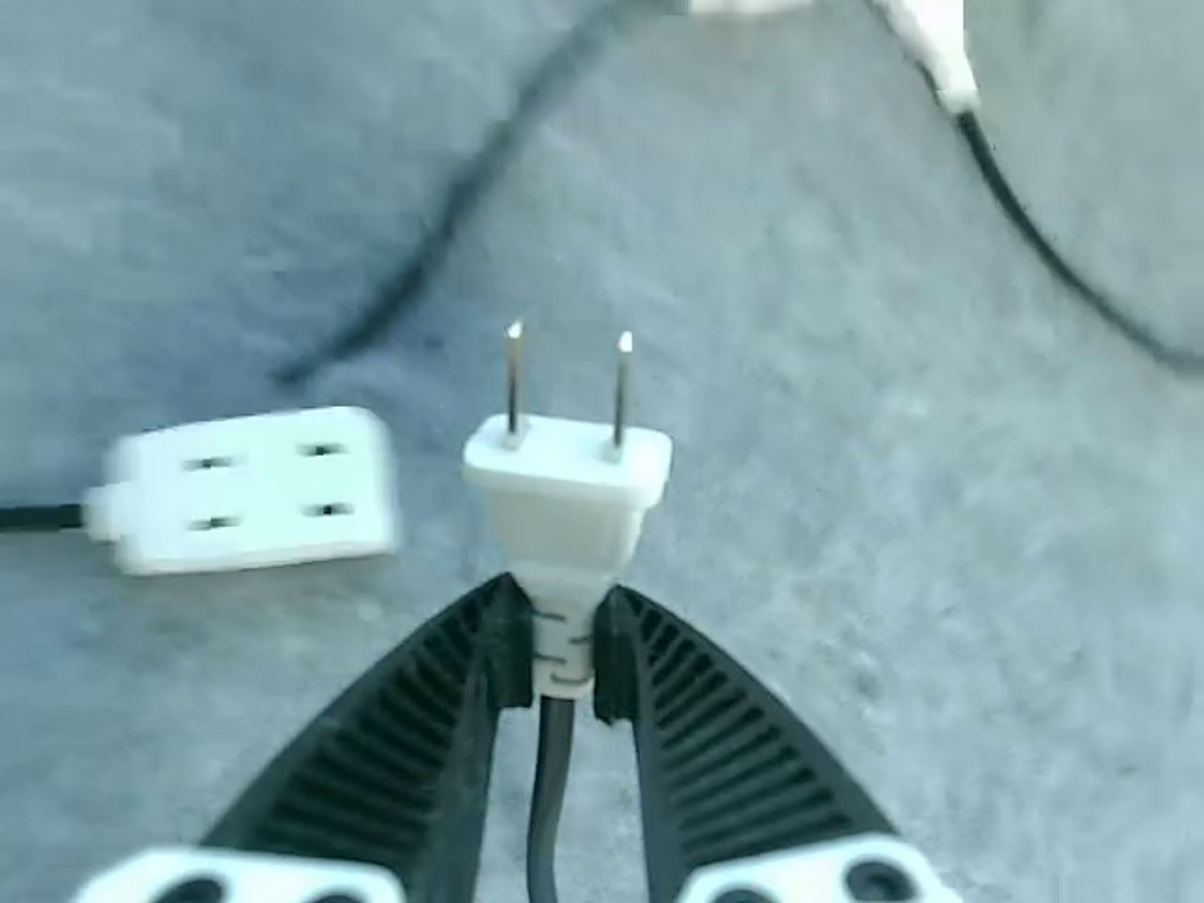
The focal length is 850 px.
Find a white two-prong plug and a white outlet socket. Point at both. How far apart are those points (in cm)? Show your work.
White two-prong plug: pixel (565, 484), depth ~ 11.5 cm
White outlet socket: pixel (254, 488), depth ~ 18.3 cm
Difference across the image ~ 6.9 cm
Depth difference = 18.3 - 11.5 = 6.8 cm
Distance = sqrt(difference across the image**2 + depth difference**2) = sqrt(6.9**2 + 6.8**2) = 9.7 cm
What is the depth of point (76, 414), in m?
0.195
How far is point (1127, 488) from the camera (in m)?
0.231
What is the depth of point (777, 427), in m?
0.220
